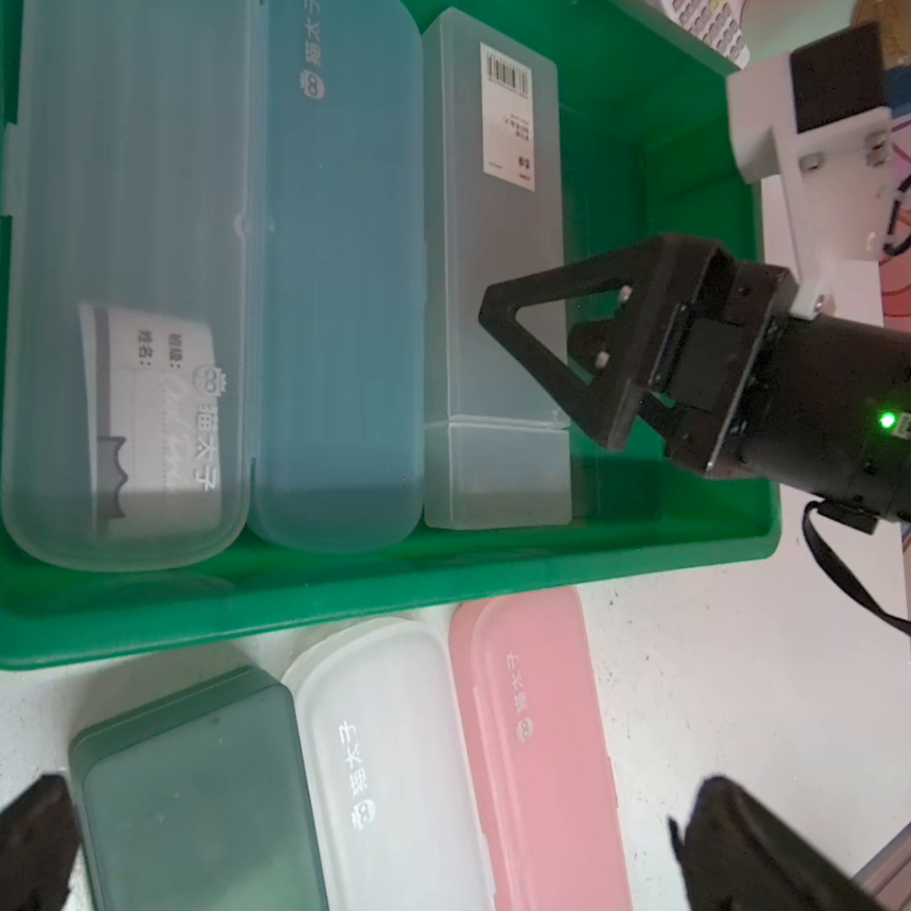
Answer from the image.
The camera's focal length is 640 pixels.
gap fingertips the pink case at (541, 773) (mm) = 226
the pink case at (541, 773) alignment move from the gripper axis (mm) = right by 75, down by 165
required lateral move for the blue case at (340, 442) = left
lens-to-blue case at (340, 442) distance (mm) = 242
